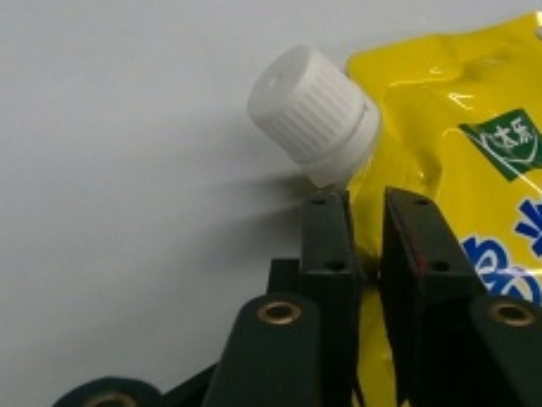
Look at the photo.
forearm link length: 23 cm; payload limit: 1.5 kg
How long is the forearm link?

23 cm

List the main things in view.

Pouch, screw cap, gripper jaws, pale surface

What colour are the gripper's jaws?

Black

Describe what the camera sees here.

A black gripper with two jaws reaches in from the bottom of the view. Just beyond it, a shiny pouch with printed lettering and a ribbed screw cap lies on a plain, pale surface. The pouch runs off the right side of the picture.

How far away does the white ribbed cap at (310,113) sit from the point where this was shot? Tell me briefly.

Roughly 3.6 inches from the viewpoint.

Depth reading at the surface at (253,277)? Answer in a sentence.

It's about 4.5 inches away.

